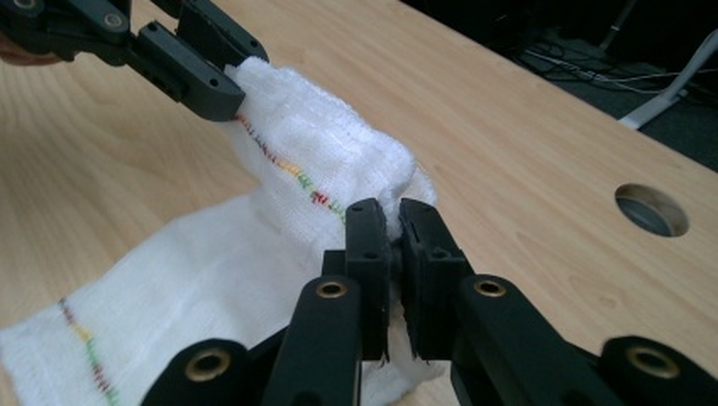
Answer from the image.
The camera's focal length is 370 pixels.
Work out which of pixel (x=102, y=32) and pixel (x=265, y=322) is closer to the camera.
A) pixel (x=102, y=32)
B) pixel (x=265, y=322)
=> A
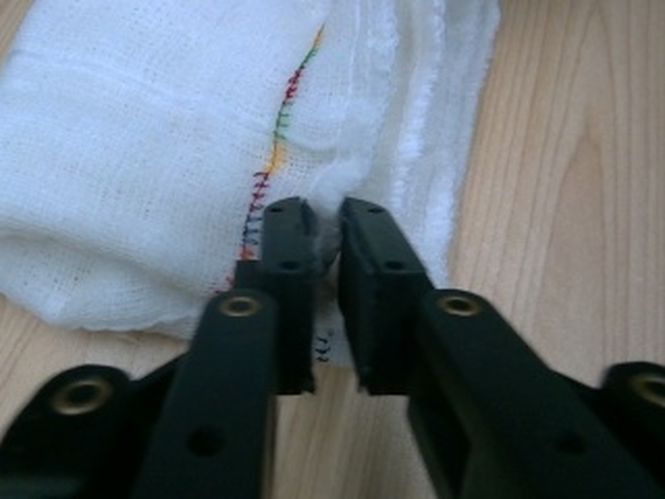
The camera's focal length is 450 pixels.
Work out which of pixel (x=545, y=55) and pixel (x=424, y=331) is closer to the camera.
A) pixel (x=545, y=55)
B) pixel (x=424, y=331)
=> B
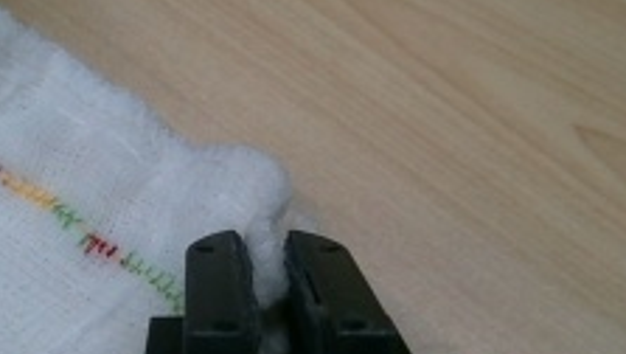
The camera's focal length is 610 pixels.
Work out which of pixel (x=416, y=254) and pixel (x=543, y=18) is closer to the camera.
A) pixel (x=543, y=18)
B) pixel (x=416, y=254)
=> B
